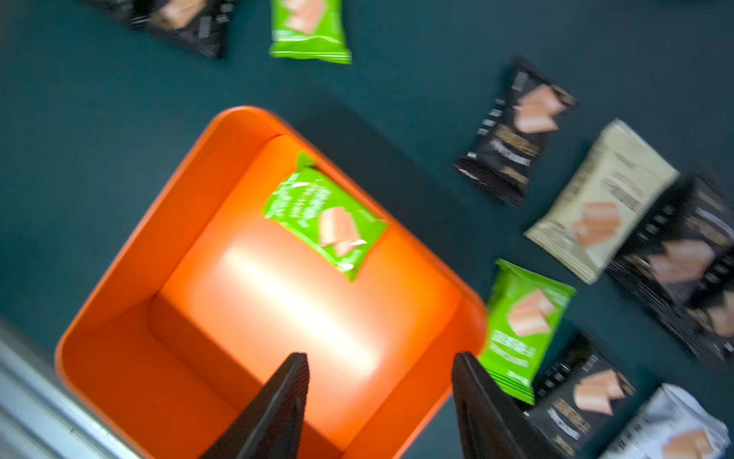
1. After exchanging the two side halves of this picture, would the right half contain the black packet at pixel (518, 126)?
no
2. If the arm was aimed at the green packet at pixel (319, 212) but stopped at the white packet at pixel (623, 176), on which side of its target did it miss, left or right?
right
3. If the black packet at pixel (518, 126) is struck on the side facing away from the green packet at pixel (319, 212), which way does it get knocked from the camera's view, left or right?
left
